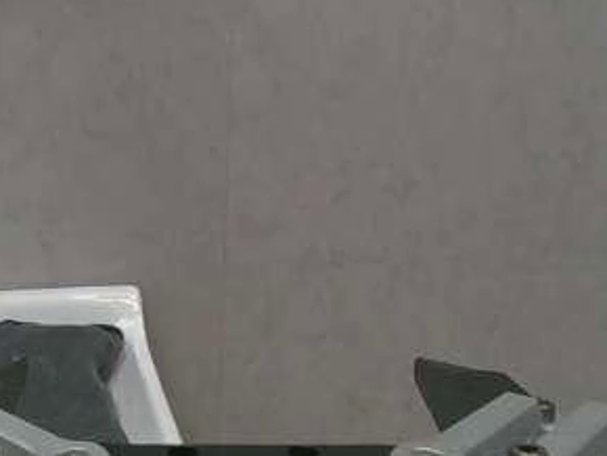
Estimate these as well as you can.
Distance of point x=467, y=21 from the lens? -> 71.5 centimeters
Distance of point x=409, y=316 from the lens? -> 79.2 centimeters
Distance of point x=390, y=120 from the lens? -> 72.3 centimeters
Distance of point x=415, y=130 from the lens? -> 73.3 centimeters
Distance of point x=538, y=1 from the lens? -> 72.8 centimeters
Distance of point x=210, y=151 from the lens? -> 68.3 centimeters
